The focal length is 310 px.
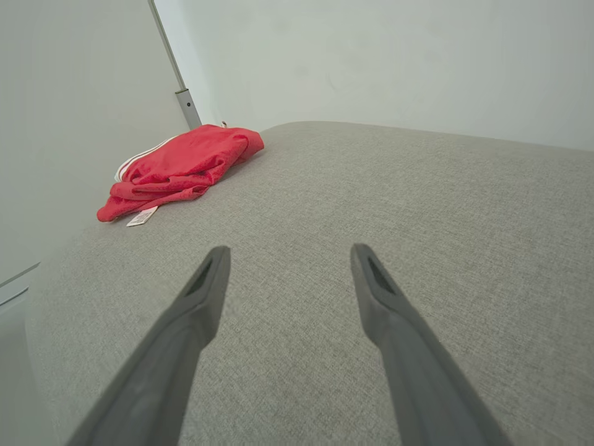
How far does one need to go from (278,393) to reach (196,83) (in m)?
1.136

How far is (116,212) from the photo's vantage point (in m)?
0.378

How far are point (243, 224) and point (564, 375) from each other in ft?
0.811

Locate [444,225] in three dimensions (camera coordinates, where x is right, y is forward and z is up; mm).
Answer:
(105, 213, -2)

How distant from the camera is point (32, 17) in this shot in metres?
0.762

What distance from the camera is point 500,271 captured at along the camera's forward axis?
0.554 ft

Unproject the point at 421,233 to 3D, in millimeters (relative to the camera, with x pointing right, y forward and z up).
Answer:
(88, 212, -7)

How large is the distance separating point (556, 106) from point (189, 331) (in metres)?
0.555

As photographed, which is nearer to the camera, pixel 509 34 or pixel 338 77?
pixel 509 34

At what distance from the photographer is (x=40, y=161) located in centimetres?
83.3

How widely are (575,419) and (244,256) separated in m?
0.215

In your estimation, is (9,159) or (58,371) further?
(9,159)

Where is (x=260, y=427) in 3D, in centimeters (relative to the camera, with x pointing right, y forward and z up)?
(-1.8, 14.1, -10.1)

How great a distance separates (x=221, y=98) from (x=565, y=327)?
3.444 feet

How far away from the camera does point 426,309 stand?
16.2 cm

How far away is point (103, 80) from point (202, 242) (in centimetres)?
86.0

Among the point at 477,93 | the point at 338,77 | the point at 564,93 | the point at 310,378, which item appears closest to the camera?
the point at 310,378

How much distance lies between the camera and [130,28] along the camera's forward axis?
893 mm

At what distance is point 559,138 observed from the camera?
43.0 centimetres

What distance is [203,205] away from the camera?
0.351 metres

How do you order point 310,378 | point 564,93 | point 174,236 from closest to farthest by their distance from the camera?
point 310,378
point 174,236
point 564,93

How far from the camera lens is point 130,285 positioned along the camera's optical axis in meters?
0.271

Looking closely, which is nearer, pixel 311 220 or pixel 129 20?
pixel 311 220
